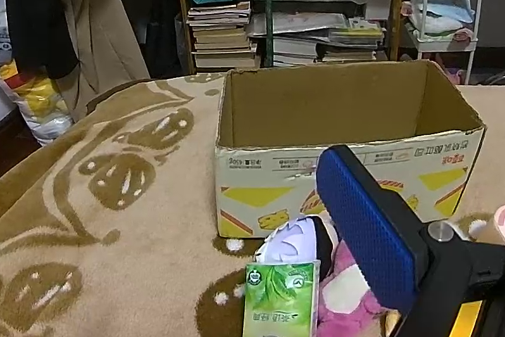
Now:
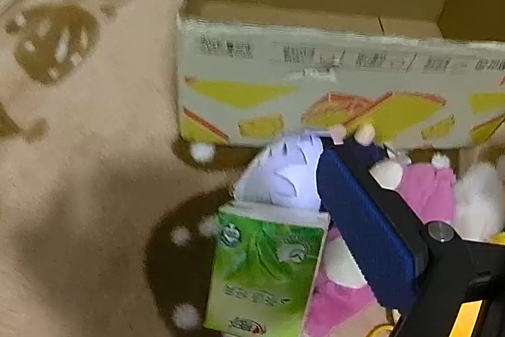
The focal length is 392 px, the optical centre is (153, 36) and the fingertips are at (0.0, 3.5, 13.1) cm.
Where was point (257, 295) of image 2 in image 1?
[275, 315]
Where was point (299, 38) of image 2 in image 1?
[289, 153]
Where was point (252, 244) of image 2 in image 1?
[268, 280]
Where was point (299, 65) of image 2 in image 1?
[291, 171]
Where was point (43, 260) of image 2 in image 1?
[117, 319]
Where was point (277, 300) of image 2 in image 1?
[289, 316]
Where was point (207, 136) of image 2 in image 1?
[237, 232]
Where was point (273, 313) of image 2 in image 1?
[288, 327]
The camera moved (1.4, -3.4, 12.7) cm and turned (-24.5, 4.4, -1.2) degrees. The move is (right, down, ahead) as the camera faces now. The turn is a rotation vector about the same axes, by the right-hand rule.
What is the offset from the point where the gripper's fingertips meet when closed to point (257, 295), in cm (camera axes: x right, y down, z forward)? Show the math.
Same point in image 1: (275, 315)
Lens distortion: too large to triangulate
Depth by eye ≈ 15.3 cm
Right of the camera ≈ 5.0 cm
Down from the camera ≈ 12.5 cm
From the fingertips = (right, down, depth) - fingertips = (5.0, 12.5, 15.3) - (0.0, 3.5, 13.1) = (5.0, 9.0, 2.2) cm
If I closed now, would that point be between the fingertips? no
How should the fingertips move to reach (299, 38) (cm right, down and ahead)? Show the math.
Same point in image 1: (289, 153)
Lens distortion: too large to triangulate
Depth by eye ≈ 16.9 cm
Right of the camera ≈ 6.6 cm
Down from the camera ≈ 0.1 cm
From the fingertips = (right, down, depth) - fingertips = (6.6, 0.1, 16.9) - (0.0, 3.5, 13.1) = (6.6, -3.4, 3.8) cm
If I closed now, would that point be between the fingertips? no
